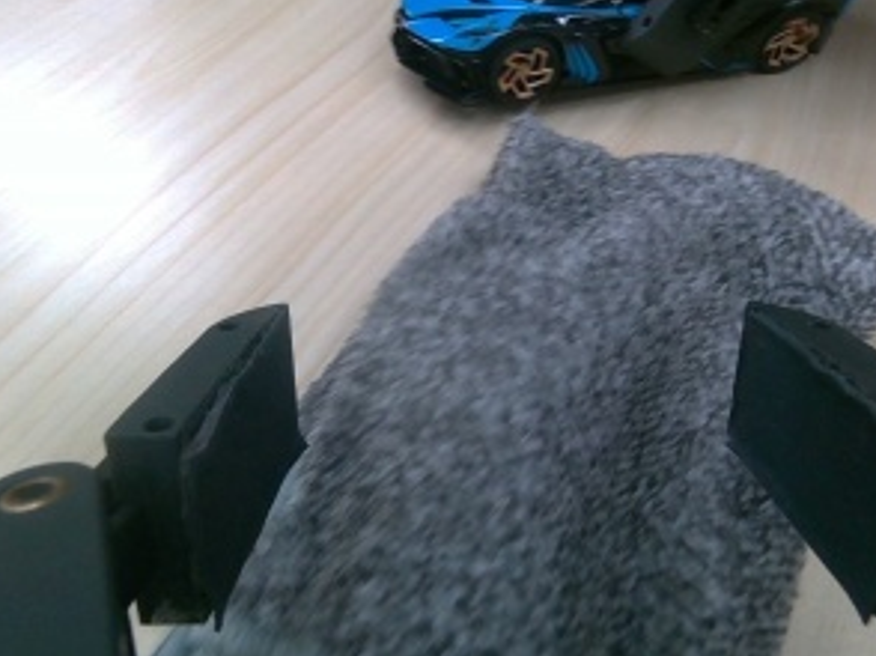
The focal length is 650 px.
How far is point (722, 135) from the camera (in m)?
0.201
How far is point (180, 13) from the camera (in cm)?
25.0
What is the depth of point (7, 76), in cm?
22.8
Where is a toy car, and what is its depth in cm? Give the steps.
Pixel: (525, 19)
Endpoints: (397, 23), (829, 23)
Size in pixels = 829 - 397 = 432 px
Real size: about 14.0 cm
Depth = focal length * real size / size in pixels = 650 * 14.0 / 432 = 21.1 cm
